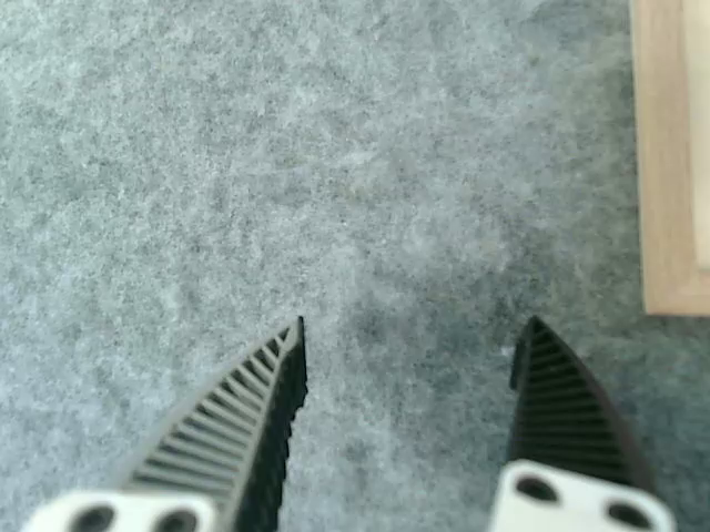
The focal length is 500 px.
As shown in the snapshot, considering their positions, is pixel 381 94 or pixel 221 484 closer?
pixel 221 484

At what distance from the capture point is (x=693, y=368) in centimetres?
15.2

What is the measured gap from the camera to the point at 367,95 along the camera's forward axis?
173mm

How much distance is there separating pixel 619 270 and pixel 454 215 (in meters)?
0.053

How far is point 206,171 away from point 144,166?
2.5cm

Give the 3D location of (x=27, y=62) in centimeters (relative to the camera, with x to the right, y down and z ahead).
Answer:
(-12.5, -7.8, 20.0)

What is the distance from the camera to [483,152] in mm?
165

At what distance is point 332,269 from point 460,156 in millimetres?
57

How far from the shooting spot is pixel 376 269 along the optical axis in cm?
17.0

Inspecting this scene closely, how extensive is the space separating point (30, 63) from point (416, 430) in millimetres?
202

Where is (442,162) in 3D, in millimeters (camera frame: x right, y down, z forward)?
(33, -32, 168)

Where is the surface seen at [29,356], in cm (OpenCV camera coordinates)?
(-12.0, 3.7, 19.3)

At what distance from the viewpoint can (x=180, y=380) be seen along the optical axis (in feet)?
0.595

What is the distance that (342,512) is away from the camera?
16.9 cm

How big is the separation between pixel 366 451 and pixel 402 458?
0.012 m

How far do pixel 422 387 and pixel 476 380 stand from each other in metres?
0.018

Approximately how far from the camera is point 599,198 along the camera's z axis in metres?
0.159

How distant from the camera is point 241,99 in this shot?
7.14 inches

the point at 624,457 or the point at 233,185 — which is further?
the point at 233,185

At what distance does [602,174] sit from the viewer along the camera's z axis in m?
0.159

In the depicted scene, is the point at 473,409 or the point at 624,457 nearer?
the point at 624,457
